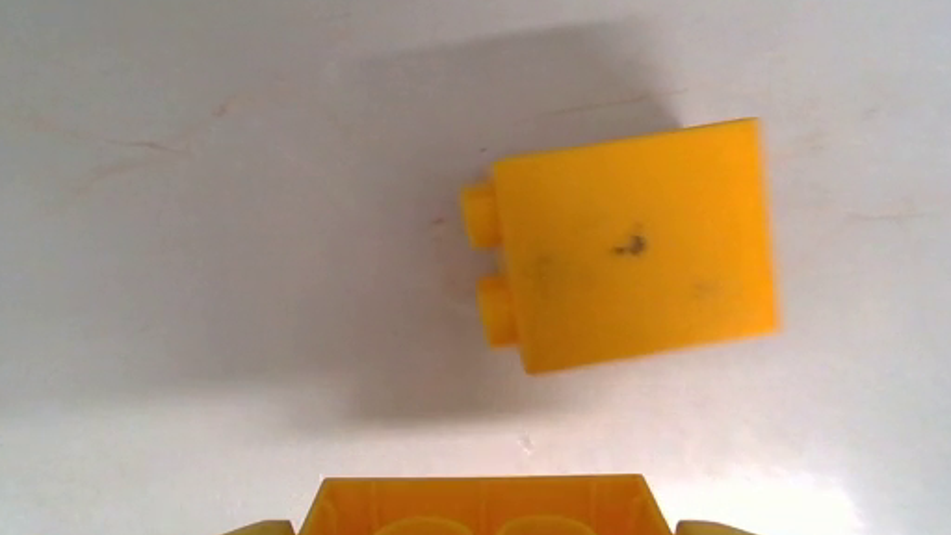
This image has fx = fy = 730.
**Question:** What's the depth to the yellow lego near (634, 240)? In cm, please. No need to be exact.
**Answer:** Approximately 10 centimeters.

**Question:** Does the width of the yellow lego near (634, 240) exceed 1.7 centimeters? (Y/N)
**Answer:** Y.

